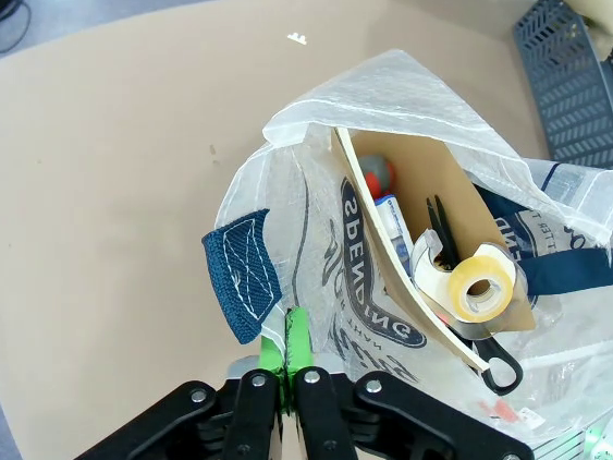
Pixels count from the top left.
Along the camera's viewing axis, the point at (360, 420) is 3.9 in out.
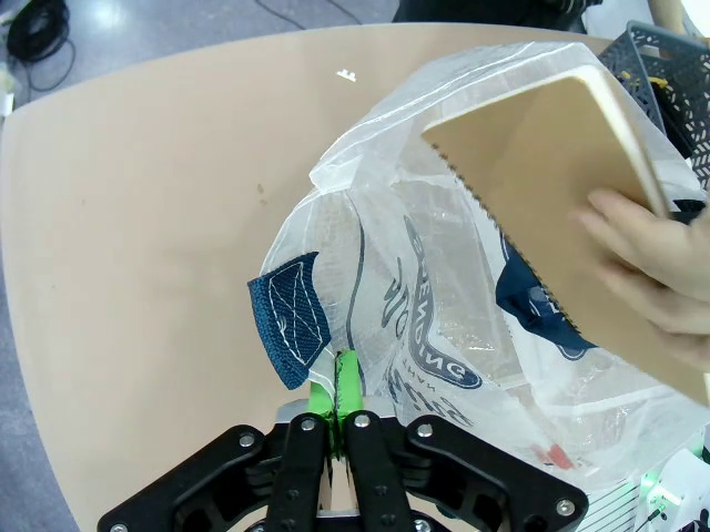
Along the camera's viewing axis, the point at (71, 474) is 13.2 in out.
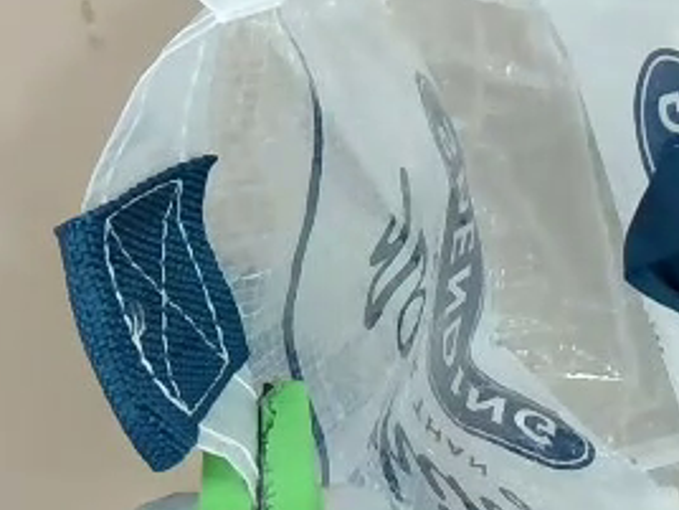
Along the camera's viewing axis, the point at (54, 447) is 14.4 in out.
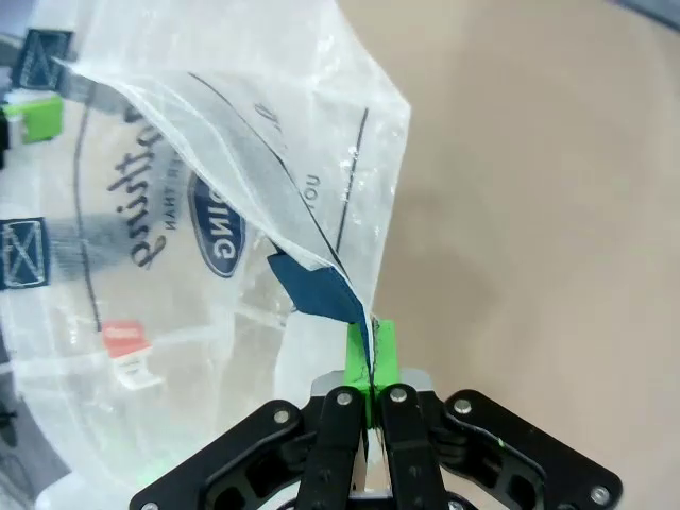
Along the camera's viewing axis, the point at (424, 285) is 13.7 in out.
